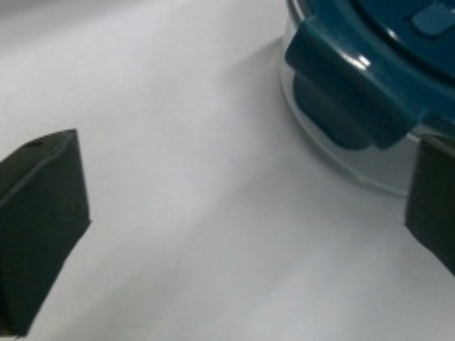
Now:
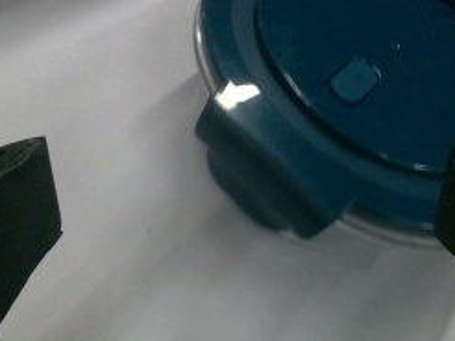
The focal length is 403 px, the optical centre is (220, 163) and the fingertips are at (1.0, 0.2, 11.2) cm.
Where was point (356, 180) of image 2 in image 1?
[435, 98]
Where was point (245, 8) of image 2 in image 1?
out of view
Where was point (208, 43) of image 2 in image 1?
out of view
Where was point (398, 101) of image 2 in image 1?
out of view
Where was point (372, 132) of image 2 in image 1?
[452, 59]
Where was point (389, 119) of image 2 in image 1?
out of view
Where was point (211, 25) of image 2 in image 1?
out of view
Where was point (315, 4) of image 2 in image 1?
out of view
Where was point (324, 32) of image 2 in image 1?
out of view
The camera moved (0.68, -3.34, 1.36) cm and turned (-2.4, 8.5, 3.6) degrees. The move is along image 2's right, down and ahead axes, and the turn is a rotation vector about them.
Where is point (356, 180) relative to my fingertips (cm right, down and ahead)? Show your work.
Match in image 1: (435, 98)
Lens distortion: small
With the camera's turn undone = (435, 98) rotated by (2.4, -8.5, -3.6) degrees = (360, 74)
Disparity in y = 74 - 180 = -106 px
Pixels from centre = 74 - 163 = -89 px
Depth = (focal length * move down - pixels from centre * move ahead) / disparity = (403 * (-3.34) - (-89) * 1.36) / (-106) = (-1346.02 - (-121.04)) / (-106) = -1224.98 / (-106) = 11.6 cm
Right of the camera = (x - centre x) * depth / focal length = (356 - 220) * 11.6 / 403 = 3.9 cm
Down from the camera = (y - centre y) * depth / focal length = (180 - 163) * 11.6 / 403 = 0.5 cm
Offset = (right, down, depth) - fingertips = (3.9, 0.5, 11.6) - (1.0, 0.2, 11.2) = (2.9, 0.3, 0.4) cm
Would closing now pinch that exact spot? maybe
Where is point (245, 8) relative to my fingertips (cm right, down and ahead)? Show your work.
Match in image 1: out of view, so can't triangulate
Estimated depth ≈ 14.2 cm
Right of the camera = (x - centre x) * depth / focal length = (245 - 220) * 14.2 / 403 = 0.9 cm
Down from the camera = (y - centre y) * depth / focal length = (8 - 163) * 14.2 / 403 = -5.5 cm
Offset = (right, down, depth) - fingertips = (0.9, -5.5, 14.2) - (1.0, 0.2, 11.2) = (-0.1, -5.7, 3.0) cm
Would closing now pinch that exact spot? no
